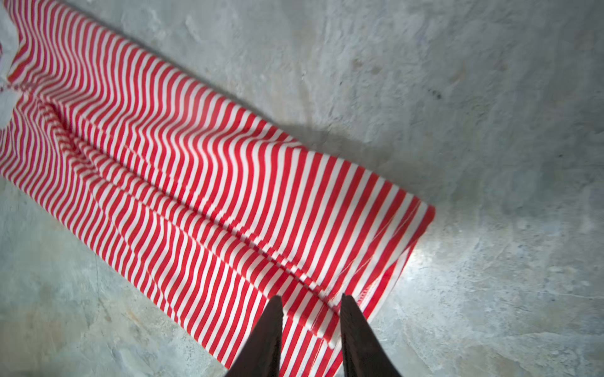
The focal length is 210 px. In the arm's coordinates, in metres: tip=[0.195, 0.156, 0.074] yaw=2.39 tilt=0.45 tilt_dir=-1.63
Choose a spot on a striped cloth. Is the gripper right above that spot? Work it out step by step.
Striped cloth: pixel (227, 217)
Where the gripper would land: (332, 250)
Offset right in the image ~ -0.089 m
Offset up in the image ~ 0.014 m
Image right, in the arm's axes = (cos(yaw), sin(yaw)) = (cos(2.39), sin(2.39)) = (-0.731, 0.683)
Image up, in the arm's axes = (-sin(yaw), cos(yaw)) = (-0.683, -0.731)
Move = offset right * image right + offset up * image up = -0.089 * (-0.731, 0.683) + 0.014 * (-0.683, -0.731) = (0.055, -0.071) m
New position = tip + move = (0.195, 0.156) + (0.055, -0.071) = (0.250, 0.085) m
Length of the move = sqrt(0.055**2 + (-0.071)**2) = 0.090 m
Lined up (within 0.02 m)? 0.090 >= 0.02, so no
